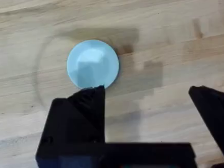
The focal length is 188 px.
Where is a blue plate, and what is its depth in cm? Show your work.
Pixel: (93, 64)
Edges: (66, 64), (118, 63)
Apparent size = √((118 - 66)² + (64 - 63)²) = 52 px
Physical size ≈ 11.6 cm
Distance = focal length · physical size / apparent size = 188 · 11.6 / 52 = 41.9 cm
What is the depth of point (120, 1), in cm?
41.1
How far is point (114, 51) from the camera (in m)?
0.42
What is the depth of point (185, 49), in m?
0.43
